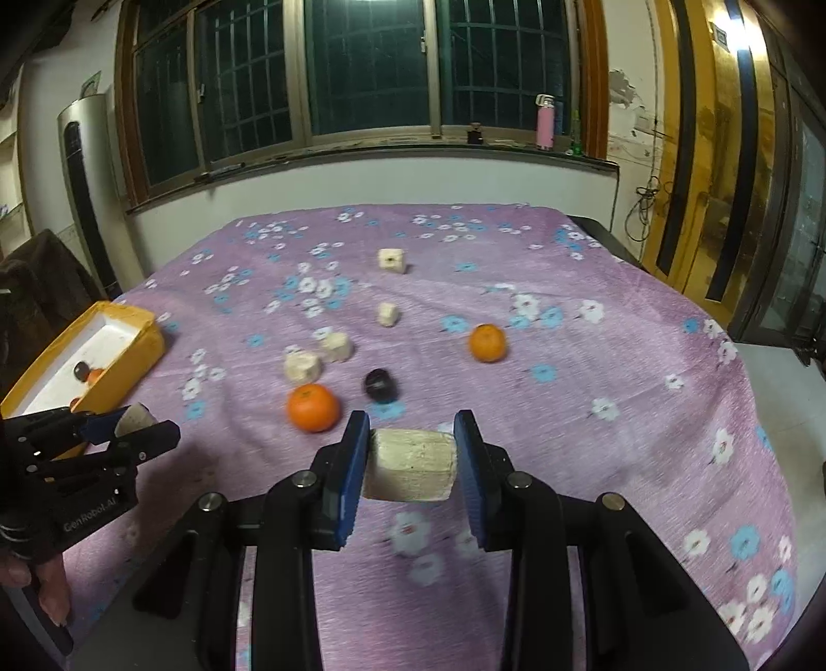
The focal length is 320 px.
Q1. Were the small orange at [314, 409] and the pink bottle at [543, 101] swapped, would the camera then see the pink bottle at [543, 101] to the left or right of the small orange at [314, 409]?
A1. left

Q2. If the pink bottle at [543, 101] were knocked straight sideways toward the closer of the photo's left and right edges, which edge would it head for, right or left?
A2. right

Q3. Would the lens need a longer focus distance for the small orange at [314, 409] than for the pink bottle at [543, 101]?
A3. no

